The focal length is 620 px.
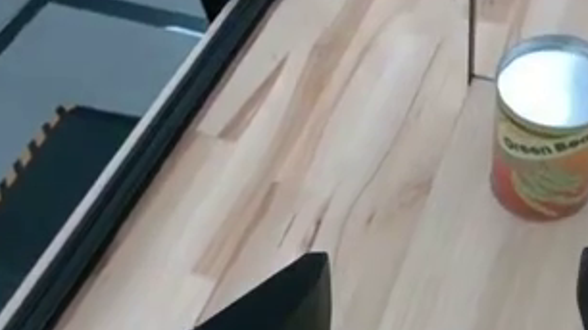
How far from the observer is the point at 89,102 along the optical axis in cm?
187.0

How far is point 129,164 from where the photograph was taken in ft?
1.707

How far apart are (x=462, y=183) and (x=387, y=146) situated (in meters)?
0.098

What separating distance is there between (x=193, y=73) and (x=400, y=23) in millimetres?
193

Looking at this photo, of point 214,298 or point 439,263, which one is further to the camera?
point 214,298

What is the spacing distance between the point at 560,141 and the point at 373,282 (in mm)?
175

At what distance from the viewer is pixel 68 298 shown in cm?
47.5

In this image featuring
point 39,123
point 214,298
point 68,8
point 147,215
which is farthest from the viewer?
point 68,8

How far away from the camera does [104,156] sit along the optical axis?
5.533ft

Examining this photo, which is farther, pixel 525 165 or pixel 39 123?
pixel 39 123

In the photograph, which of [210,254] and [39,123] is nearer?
[210,254]

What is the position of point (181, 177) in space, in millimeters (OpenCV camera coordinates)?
(-88, 10, 522)

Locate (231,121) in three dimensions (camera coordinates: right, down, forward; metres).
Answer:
(-0.051, -0.037, 0.545)

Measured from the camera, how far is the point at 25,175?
1711 millimetres

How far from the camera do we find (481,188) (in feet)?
1.325

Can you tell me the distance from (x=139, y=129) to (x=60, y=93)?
4.840 feet

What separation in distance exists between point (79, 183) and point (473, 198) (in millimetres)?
1408

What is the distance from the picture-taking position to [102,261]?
0.491 meters

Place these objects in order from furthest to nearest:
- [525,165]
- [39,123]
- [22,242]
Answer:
1. [39,123]
2. [22,242]
3. [525,165]

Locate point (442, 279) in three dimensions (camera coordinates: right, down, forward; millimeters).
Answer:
(92, 71, 375)

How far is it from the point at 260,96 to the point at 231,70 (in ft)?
0.152

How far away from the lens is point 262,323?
0.077 meters

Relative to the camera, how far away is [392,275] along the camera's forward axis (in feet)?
1.410
